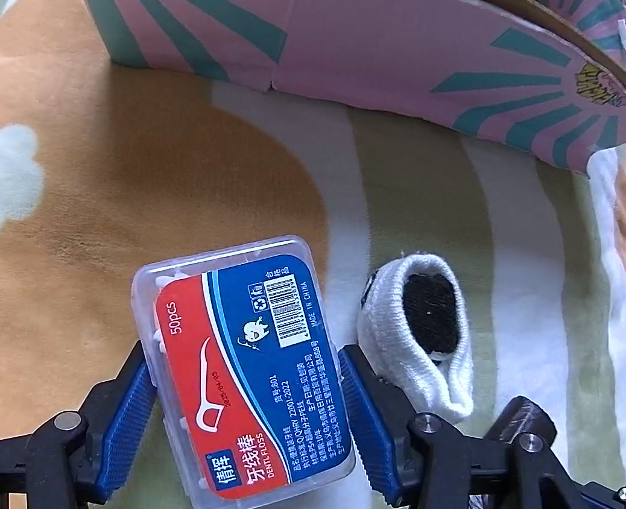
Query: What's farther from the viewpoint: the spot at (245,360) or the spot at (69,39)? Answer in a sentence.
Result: I'd go with the spot at (69,39).
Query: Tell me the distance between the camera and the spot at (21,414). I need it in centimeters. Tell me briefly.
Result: 10.3 cm from the camera.
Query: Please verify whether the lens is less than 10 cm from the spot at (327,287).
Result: no
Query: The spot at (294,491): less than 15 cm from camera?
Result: yes
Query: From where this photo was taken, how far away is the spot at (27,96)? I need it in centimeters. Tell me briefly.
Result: Looks like 13.2 cm.
